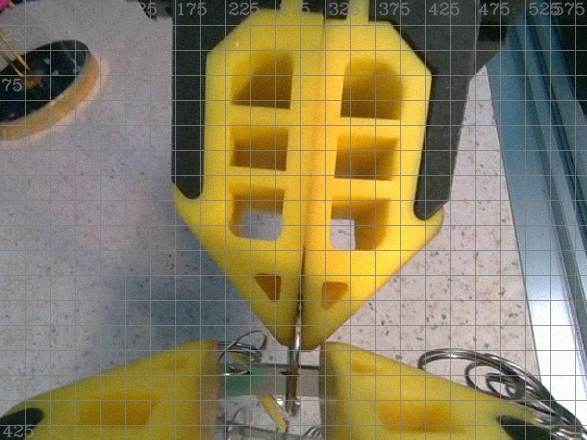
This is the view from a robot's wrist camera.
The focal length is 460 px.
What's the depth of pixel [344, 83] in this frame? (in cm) About 8.6 centimeters
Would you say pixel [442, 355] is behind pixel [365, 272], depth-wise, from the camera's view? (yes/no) Yes
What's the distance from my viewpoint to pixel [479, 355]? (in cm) About 24.5 centimeters
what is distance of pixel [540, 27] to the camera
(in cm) About 38.6 centimeters
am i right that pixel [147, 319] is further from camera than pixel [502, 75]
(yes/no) No
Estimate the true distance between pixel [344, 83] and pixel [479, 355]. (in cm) About 20.5 centimeters
